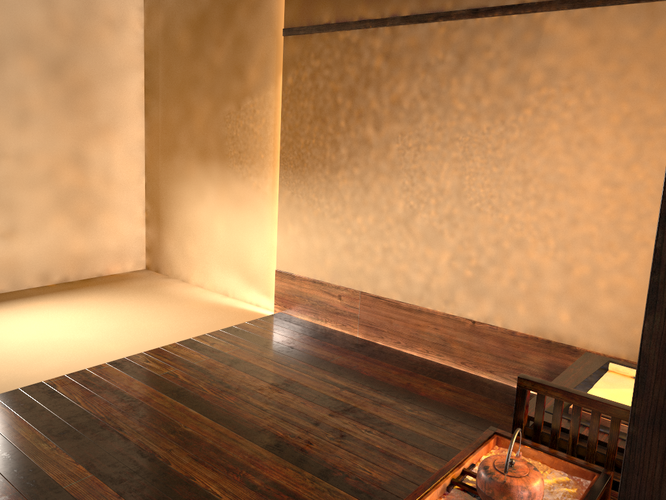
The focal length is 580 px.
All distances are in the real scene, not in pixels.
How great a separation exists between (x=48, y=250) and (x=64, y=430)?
103 inches

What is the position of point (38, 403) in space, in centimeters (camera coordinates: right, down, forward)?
(-142, 82, 277)

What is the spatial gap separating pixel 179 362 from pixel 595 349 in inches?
89.0

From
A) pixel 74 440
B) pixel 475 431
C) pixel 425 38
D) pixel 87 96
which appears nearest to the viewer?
pixel 74 440

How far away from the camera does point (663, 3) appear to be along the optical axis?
8.51ft

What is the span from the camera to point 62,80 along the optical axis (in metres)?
4.66

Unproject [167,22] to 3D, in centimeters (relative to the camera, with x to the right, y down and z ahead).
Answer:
(-142, -180, 493)

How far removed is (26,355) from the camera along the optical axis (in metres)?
3.42

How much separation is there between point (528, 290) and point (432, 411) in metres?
0.84

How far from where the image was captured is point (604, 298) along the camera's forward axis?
2881 mm

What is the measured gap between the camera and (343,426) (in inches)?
106

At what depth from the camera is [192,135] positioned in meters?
4.89

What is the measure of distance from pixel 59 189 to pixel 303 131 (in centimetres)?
221

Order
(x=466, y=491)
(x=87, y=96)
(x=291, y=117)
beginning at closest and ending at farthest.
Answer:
(x=466, y=491) < (x=291, y=117) < (x=87, y=96)

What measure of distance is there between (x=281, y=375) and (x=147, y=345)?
3.37 ft

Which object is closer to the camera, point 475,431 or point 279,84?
point 475,431

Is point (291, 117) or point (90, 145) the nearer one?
point (291, 117)

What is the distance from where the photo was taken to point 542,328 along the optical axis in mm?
3099

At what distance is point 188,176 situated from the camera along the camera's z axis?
16.3 ft

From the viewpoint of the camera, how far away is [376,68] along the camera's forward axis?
11.8 ft

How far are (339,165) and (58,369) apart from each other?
2.10 metres

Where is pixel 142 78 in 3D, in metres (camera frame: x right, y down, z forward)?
(-1.72, -1.40, 5.20)

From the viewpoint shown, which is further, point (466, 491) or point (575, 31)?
point (575, 31)
